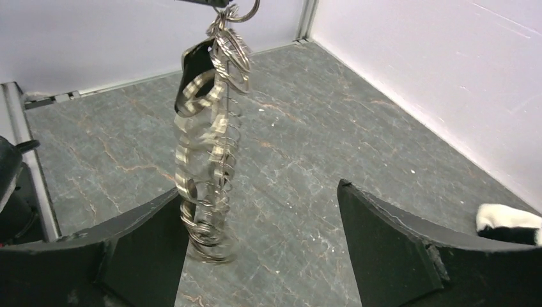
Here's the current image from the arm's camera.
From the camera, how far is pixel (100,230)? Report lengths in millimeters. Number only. 84
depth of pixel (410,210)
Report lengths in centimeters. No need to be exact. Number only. 47
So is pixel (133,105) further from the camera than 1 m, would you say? no
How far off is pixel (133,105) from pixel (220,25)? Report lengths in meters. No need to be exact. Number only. 0.48
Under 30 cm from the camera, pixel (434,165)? no
